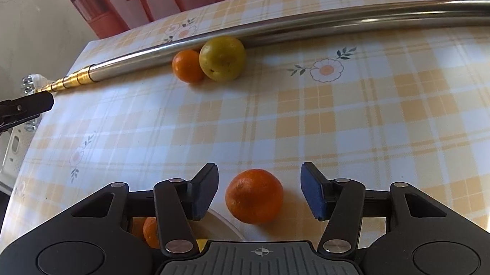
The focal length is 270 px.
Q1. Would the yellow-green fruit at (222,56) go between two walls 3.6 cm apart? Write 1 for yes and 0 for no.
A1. 0

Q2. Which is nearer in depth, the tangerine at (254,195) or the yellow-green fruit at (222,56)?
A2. Of the tangerine at (254,195) and the yellow-green fruit at (222,56), the lower depth value goes to the tangerine.

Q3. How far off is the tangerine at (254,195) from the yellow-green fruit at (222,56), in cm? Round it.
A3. Going straight from the yellow-green fruit at (222,56) to the tangerine at (254,195) covers 14 cm.

